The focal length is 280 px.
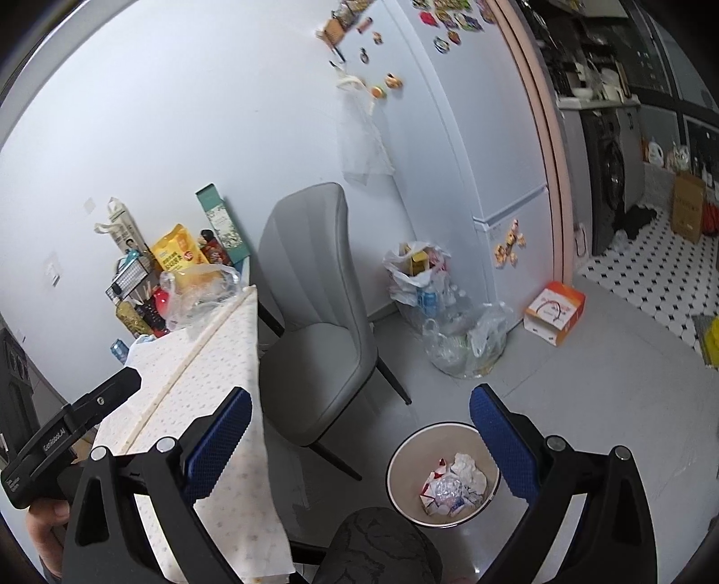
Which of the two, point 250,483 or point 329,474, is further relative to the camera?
point 329,474

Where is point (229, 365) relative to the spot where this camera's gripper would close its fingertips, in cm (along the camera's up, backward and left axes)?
(-7.5, -35.5, 25.3)

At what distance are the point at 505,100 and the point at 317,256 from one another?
0.861 m

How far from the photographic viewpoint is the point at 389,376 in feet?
3.231

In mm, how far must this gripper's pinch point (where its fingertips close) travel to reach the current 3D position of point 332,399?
634

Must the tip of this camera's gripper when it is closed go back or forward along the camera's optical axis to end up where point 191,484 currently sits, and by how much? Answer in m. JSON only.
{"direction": "back", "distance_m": 0.072}

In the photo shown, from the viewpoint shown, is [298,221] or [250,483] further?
[298,221]

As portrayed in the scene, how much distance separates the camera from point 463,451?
1.993 ft

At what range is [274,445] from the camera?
3.873 ft

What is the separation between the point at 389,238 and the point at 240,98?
3.244 ft

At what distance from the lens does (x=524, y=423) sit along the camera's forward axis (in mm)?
76

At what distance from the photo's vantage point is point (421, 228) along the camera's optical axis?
1.254m

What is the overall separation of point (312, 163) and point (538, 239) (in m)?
1.016

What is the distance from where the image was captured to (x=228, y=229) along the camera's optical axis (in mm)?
1011

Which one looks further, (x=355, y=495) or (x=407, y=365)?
(x=407, y=365)

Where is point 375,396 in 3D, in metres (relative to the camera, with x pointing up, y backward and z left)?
(-0.398, -1.204, -0.068)

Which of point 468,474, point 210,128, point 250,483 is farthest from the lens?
point 210,128

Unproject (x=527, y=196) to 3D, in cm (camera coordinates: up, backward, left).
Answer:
(42.0, -84.3, -63.4)

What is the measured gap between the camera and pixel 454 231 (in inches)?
39.88

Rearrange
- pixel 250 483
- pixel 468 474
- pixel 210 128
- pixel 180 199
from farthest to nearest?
1. pixel 180 199
2. pixel 210 128
3. pixel 468 474
4. pixel 250 483

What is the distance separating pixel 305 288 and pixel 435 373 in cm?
66.7

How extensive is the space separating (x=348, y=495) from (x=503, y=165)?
1311mm

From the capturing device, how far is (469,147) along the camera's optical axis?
0.681 metres

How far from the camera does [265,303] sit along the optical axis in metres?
1.267

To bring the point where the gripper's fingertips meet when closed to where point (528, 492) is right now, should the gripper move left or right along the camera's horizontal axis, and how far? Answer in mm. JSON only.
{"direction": "right", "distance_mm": 48}

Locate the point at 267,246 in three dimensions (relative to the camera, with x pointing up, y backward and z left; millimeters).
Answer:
(222, -945, 335)

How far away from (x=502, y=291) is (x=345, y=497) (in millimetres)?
1004
